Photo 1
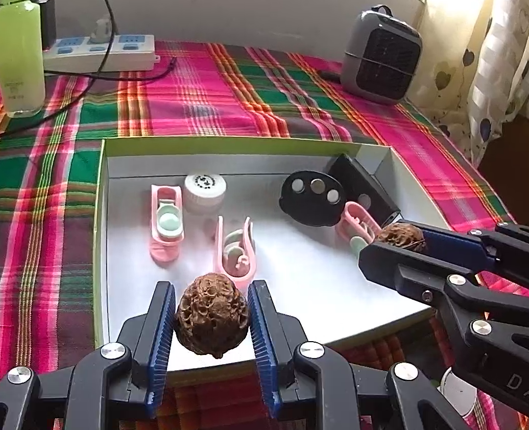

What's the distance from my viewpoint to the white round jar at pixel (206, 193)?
7.5 inches.
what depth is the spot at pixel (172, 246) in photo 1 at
6.7 inches.
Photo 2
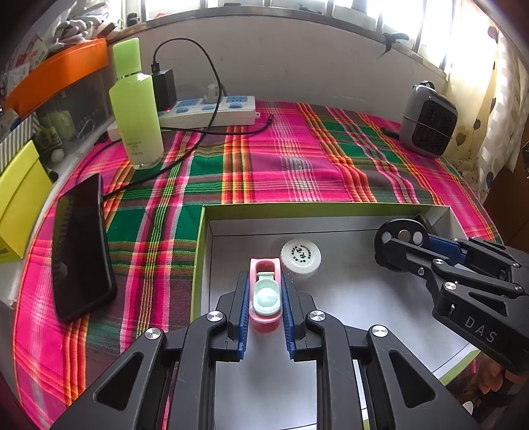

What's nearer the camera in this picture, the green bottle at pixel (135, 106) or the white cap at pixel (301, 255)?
The white cap.
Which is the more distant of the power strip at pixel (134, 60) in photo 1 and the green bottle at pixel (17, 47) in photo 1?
The power strip.
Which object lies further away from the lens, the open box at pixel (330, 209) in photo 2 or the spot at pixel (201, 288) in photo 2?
The open box at pixel (330, 209) in photo 2.
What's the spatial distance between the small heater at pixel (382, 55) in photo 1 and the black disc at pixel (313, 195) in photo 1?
11.9 inches.
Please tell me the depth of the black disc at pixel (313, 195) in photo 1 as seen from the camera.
8.5 inches.
